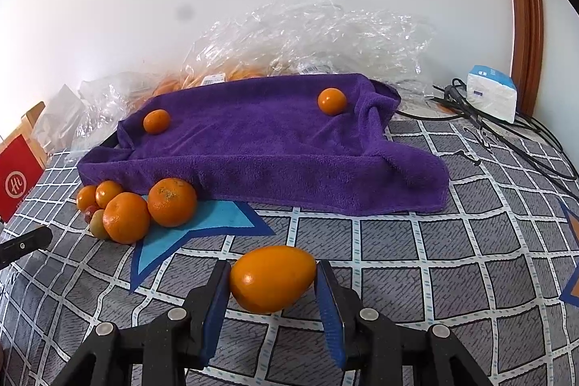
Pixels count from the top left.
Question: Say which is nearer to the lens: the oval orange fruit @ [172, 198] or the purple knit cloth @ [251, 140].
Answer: oval orange fruit

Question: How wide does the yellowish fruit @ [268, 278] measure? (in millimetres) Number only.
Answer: 39

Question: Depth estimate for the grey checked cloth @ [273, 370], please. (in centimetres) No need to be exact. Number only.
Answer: 10

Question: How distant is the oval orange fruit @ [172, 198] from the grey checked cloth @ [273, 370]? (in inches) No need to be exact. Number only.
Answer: 5

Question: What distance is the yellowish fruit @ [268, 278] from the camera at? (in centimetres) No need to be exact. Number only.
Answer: 10

